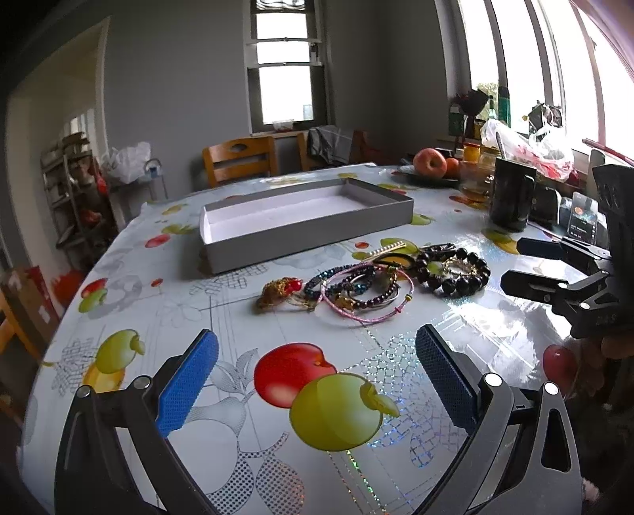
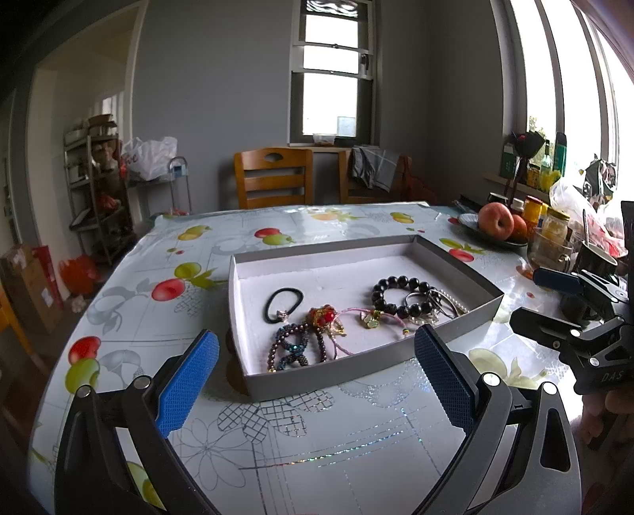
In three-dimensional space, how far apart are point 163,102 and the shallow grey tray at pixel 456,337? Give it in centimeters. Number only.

154.7

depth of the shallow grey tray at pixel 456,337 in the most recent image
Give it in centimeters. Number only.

22.3

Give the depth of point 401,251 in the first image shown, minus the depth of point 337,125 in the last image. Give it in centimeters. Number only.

-104.7

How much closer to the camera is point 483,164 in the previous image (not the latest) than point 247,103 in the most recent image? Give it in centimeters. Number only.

57.6

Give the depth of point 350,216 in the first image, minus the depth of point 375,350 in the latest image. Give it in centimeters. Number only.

12.8

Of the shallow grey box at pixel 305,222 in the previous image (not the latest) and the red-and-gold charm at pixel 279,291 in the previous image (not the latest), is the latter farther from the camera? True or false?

false

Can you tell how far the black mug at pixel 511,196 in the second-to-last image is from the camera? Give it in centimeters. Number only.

29.8

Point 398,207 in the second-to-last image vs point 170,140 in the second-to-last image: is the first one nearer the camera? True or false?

true

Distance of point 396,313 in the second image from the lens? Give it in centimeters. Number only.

24.5

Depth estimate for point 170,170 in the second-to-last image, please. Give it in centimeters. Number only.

117.0

